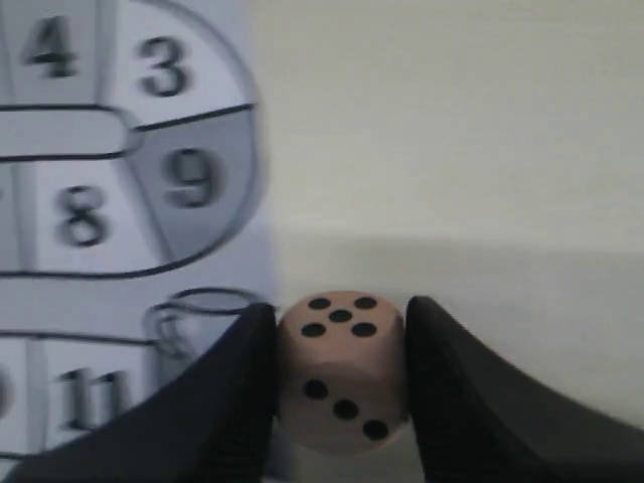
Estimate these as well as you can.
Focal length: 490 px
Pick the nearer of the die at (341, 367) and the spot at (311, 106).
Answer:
The die at (341, 367)
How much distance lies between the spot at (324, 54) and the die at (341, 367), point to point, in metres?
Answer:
Roughly 0.116 metres
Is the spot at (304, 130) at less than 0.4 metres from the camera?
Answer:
Yes
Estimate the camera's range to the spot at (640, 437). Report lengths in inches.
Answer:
Roughly 2.4 inches
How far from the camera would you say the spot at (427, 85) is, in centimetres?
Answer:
Roughly 17.2 centimetres
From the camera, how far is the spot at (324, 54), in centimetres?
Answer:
Roughly 17.8 centimetres
